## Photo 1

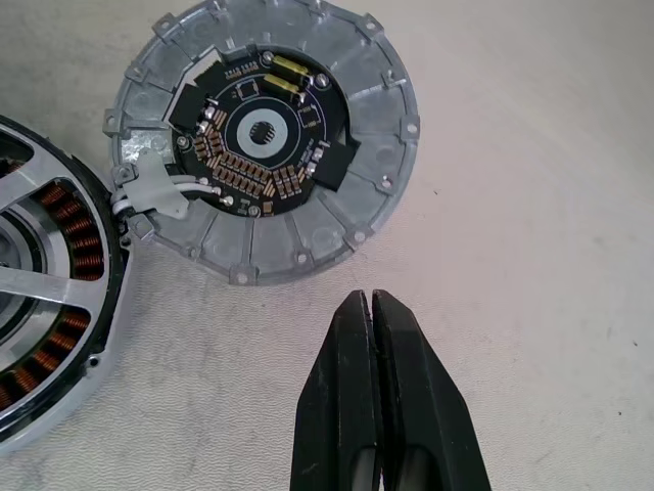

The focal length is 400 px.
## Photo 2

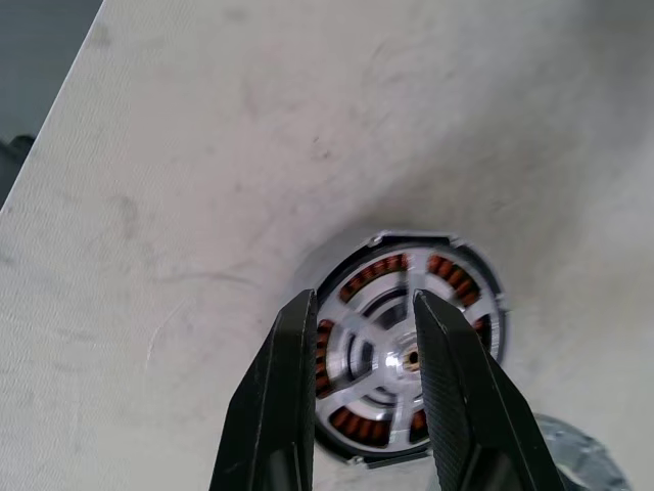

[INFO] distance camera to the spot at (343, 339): 12.6 centimeters
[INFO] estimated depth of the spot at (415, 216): 16.7 centimeters
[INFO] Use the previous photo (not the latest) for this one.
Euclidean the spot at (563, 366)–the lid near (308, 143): 17.6 centimeters
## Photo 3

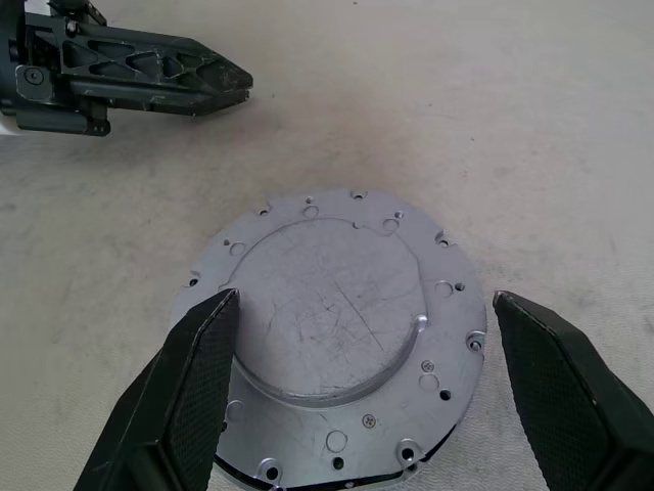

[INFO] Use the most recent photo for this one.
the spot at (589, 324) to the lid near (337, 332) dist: 10.0 centimeters
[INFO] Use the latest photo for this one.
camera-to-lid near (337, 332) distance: 10.2 centimeters
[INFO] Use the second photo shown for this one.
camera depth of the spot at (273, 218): 14.7 centimeters
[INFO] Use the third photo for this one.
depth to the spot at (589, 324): 14.2 centimeters
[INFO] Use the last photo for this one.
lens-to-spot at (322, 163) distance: 20.1 centimeters
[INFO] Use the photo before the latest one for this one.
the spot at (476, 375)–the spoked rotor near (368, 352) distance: 5.8 centimeters
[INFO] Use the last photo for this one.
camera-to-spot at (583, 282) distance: 15.2 centimeters
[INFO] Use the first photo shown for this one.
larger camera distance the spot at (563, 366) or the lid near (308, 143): the spot at (563, 366)
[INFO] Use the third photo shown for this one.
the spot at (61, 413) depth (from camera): 14.5 centimeters
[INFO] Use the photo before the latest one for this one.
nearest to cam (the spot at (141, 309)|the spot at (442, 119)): the spot at (141, 309)
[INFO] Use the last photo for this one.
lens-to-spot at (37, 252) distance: 18.9 centimeters
